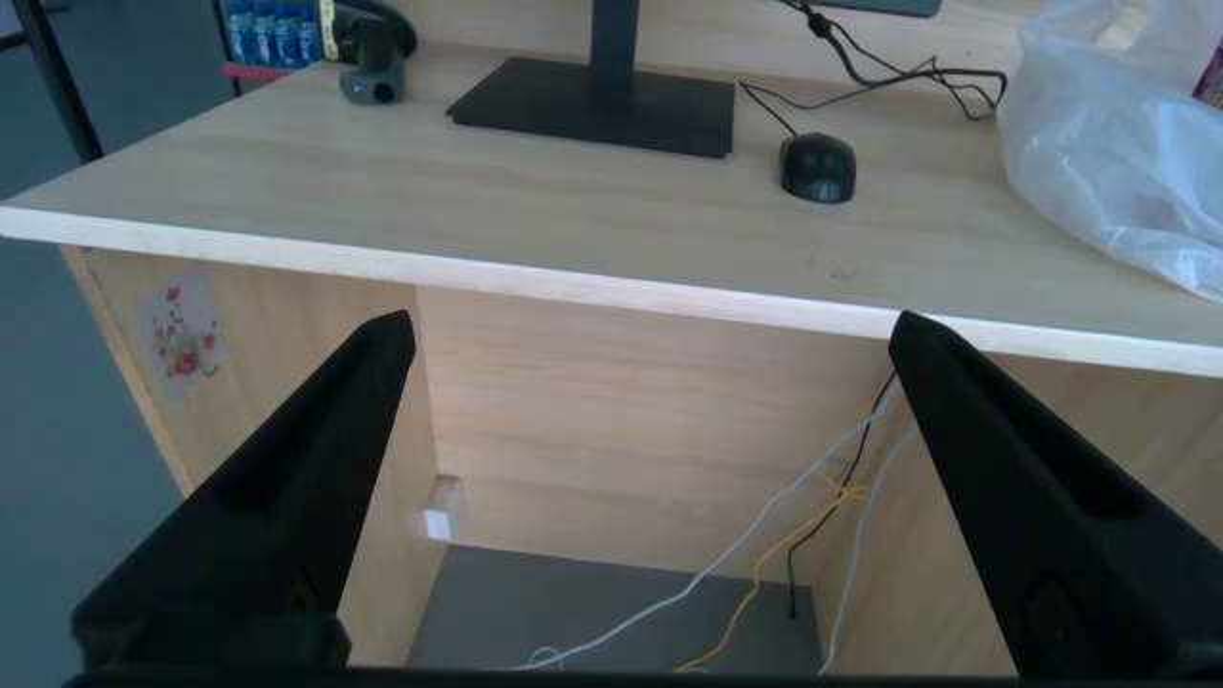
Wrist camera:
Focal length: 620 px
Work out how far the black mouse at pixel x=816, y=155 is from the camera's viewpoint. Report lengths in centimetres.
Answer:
42.5
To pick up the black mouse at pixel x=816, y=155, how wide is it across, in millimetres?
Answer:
49
